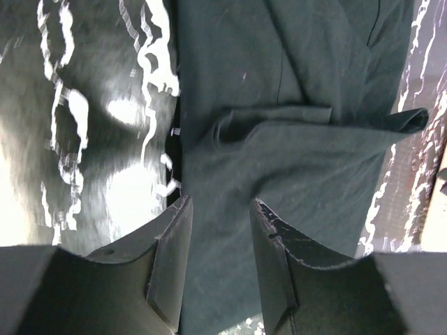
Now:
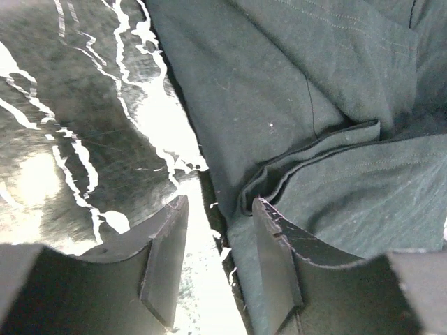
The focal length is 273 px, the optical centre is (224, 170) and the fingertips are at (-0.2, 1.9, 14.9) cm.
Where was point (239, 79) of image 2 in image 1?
[228, 20]
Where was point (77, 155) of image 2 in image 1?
[61, 25]
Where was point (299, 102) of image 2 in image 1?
[271, 65]
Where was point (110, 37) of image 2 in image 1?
out of view
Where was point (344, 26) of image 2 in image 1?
[321, 14]
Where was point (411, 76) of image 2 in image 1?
[360, 85]
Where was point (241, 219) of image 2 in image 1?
[200, 153]
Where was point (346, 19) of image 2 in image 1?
[323, 9]
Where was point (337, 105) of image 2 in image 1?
[301, 81]
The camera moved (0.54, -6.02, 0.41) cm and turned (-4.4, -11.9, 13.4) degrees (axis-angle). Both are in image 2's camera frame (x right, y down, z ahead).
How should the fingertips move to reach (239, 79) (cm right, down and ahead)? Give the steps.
Same point in image 1: (228, 20)
Lens distortion: small
With the camera's turn undone = (228, 20) rotated by (4.4, 11.9, -13.4) degrees = (247, -14)
Disparity in y = -14 - 79 = -93 px
Pixels from centre = -14 - 170 = -184 px
Depth = (focal length * move down - pixels from centre * move ahead) / disparity = (273 * (-6.02) - (-184) * 0.41) / (-93) = (-1643.46 - (-75.44)) / (-93) = -1568.02 / (-93) = 16.9 cm
Right of the camera = (x - centre x) * depth / focal length = (239 - 224) * 16.9 / 273 = 0.9 cm
Down from the camera = (y - centre y) * depth / focal length = (79 - 170) * 16.9 / 273 = -5.6 cm
Offset = (right, down, depth) - fingertips = (0.9, -5.6, 16.9) - (-0.2, 1.9, 14.9) = (1.1, -7.5, 2.0) cm
Between the fingers? no
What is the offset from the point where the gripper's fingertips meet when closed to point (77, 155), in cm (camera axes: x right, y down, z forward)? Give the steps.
Same point in image 1: (61, 25)
Lens distortion: small
With the camera's turn undone = (61, 25) rotated by (4.4, 11.9, -13.4) degrees = (97, 48)
Disparity in y = 48 - 155 = -107 px
Pixels from centre = 48 - 170 = -122 px
Depth = (focal length * move down - pixels from centre * move ahead) / disparity = (273 * (-6.02) - (-122) * 0.41) / (-107) = (-1643.46 - (-50.02)) / (-107) = -1593.44 / (-107) = 14.9 cm
Right of the camera = (x - centre x) * depth / focal length = (77 - 224) * 14.9 / 273 = -8.0 cm
Down from the camera = (y - centre y) * depth / focal length = (155 - 170) * 14.9 / 273 = -0.8 cm
Offset = (right, down, depth) - fingertips = (-8.0, -0.8, 14.9) - (-0.2, 1.9, 14.9) = (-7.8, -2.7, 0.0) cm
Between the fingers? no
